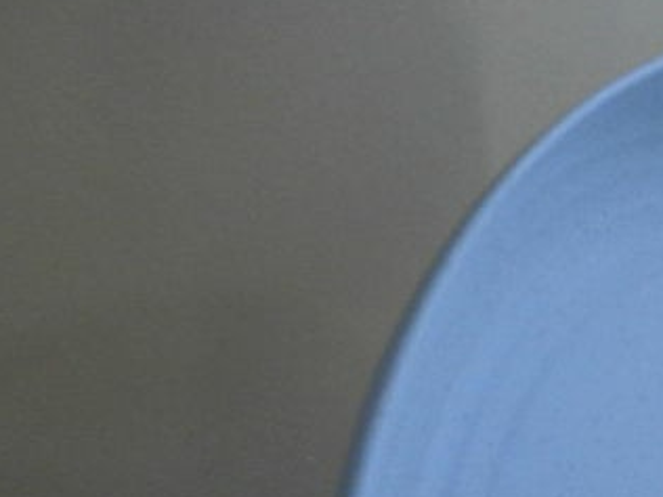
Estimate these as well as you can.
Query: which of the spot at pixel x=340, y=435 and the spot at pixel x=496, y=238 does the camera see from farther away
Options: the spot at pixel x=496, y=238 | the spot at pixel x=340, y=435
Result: the spot at pixel x=340, y=435
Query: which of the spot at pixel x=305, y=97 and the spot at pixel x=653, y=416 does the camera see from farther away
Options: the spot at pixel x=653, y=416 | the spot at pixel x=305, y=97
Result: the spot at pixel x=305, y=97
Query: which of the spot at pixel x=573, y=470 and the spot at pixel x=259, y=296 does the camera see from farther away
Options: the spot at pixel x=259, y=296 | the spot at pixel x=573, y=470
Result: the spot at pixel x=259, y=296
